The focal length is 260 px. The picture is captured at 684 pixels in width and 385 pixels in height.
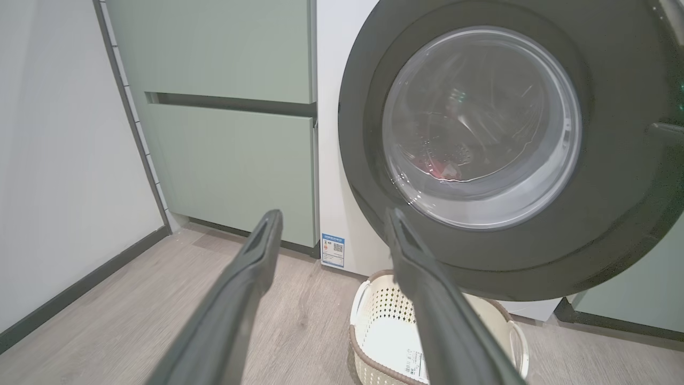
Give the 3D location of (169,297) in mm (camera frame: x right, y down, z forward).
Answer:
(-495, 329, 748)

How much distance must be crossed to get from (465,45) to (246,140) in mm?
533

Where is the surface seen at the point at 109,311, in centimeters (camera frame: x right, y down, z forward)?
(-64.9, 35.8, 70.7)

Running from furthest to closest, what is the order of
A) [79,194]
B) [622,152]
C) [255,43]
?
[79,194], [255,43], [622,152]

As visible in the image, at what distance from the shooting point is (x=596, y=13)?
344mm

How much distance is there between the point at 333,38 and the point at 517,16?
0.987ft

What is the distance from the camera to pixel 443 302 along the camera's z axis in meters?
0.06

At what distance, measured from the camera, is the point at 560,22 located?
0.37 m

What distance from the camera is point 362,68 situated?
476 mm

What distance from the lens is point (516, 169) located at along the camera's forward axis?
0.51m

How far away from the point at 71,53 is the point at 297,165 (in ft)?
2.00

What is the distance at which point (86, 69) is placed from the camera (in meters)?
0.64

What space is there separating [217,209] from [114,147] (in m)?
0.34

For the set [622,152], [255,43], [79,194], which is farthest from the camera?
[79,194]

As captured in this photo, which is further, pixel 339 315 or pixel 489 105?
pixel 339 315

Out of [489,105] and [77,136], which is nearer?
[489,105]

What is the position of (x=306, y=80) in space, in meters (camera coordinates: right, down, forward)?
(-0.070, -0.215, 0.544)

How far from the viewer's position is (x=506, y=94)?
0.46 meters

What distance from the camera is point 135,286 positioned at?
30.87 inches

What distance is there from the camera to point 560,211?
17.48 inches

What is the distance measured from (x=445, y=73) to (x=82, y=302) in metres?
1.12

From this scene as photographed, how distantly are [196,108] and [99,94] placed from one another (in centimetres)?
27.0

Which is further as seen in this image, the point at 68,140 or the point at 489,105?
the point at 68,140
